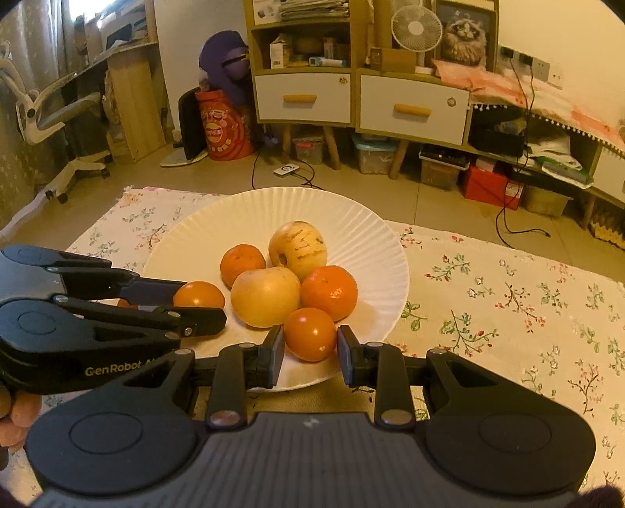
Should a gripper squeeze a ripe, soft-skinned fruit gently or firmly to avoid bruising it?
gently
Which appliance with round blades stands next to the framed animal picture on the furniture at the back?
fan
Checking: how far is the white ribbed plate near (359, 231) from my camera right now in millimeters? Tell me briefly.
It's roughly 250 mm from the lens.
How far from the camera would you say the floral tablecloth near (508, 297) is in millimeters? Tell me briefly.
Somewhere near 221 mm.
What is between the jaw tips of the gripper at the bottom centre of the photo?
a small orange-red tomato
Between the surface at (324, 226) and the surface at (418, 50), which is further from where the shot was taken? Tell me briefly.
The surface at (418, 50) lies farther out.
